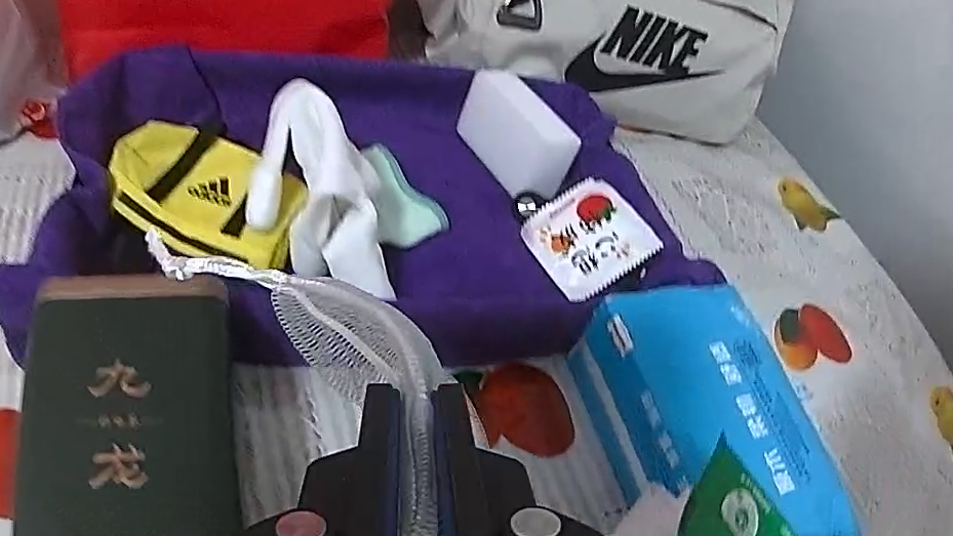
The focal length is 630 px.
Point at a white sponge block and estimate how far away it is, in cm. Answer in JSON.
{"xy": [517, 125], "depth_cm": 38.0}
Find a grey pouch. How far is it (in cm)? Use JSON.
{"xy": [614, 12], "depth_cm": 42.6}
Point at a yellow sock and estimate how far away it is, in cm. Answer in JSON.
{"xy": [184, 187], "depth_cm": 31.8}
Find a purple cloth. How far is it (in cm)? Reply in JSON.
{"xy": [482, 269], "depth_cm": 34.9}
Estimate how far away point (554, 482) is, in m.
0.271
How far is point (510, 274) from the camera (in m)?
0.351
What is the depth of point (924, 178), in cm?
50.7
